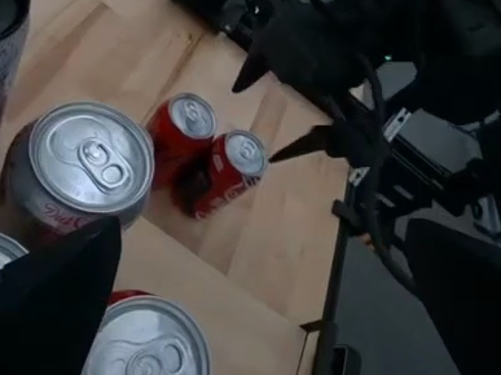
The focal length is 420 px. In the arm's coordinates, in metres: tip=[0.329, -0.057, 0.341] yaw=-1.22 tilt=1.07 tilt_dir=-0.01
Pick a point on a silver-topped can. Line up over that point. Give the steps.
Silver-topped can: at (78, 168)
Where the gripper would land: (146, 311)
Gap right in the image ≈ -0.038 m
Gap up in the image ≈ 0.051 m
Image right, in the arm's axes = (cos(yaw), sin(yaw)) = (cos(-1.22), sin(-1.22)) = (0.344, -0.939)
Image up, in the arm's axes = (-sin(yaw), cos(yaw)) = (0.939, 0.344)
Move = gap right · image right + gap up · image up = -0.038 · (0.344, -0.939) + 0.051 · (0.939, 0.344) = (0.035, 0.053) m
New position = tip + move = (0.329, -0.057) + (0.035, 0.053) = (0.364, -0.004) m
Distance to move = √(0.035² + 0.053²) = 0.064 m
Lined up before the move (within 0.02 m)? 0.064 ≥ 0.02, so no
